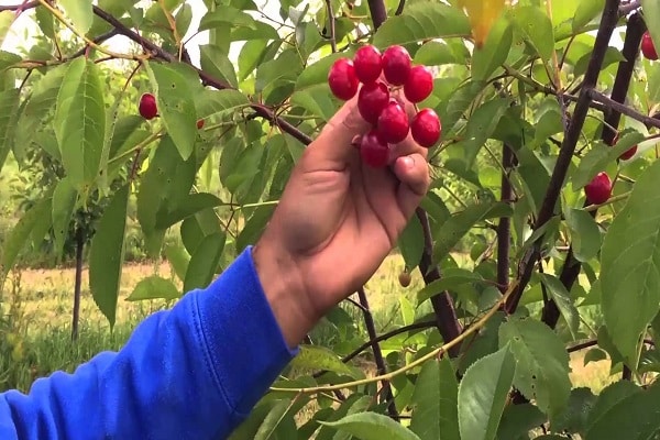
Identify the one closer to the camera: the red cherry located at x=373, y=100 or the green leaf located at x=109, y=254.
red cherry

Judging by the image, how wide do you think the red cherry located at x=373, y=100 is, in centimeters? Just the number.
2.2

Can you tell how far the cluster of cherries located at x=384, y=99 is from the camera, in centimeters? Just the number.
62.3

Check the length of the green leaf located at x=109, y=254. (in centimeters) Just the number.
9.3

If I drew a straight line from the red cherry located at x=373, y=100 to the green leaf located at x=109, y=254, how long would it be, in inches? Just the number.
9.5

